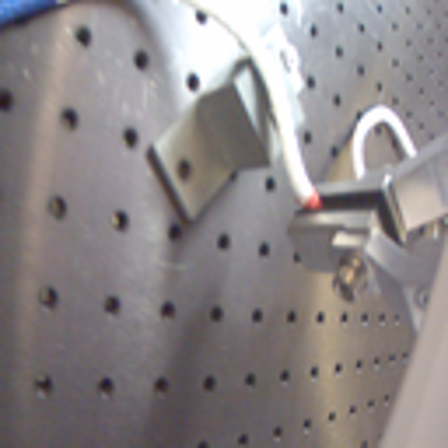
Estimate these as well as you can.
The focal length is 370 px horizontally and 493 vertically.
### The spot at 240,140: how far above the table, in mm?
19 millimetres

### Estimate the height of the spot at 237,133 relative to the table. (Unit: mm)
18 millimetres

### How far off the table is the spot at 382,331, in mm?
0 millimetres

